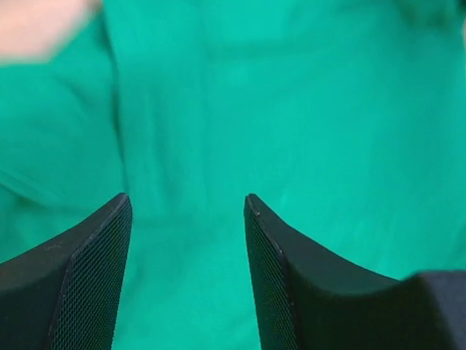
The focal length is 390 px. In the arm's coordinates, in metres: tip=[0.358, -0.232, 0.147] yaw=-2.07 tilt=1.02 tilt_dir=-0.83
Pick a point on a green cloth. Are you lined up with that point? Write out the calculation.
Green cloth: at (281, 63)
Where the gripper would land, going straight down: (103, 187)
Error right in the image ≈ 0.157 m
Error up in the image ≈ 0.105 m
Image right, in the arm's axes = (cos(yaw), sin(yaw)) = (cos(-2.07), sin(-2.07)) = (-0.479, -0.878)
Image up, in the arm's axes = (-sin(yaw), cos(yaw)) = (0.878, -0.479)
Move = error right × image right + error up × image up = 0.157 × (-0.479, -0.878) + 0.105 × (0.878, -0.479) = (0.017, -0.188) m
Goal = tip + move = (0.358, -0.232) + (0.017, -0.188) = (0.375, -0.420) m
Length of the move = √(0.017² + (-0.188)²) = 0.189 m
Lined up (within 0.02 m)? 0.189 ≥ 0.02, so no
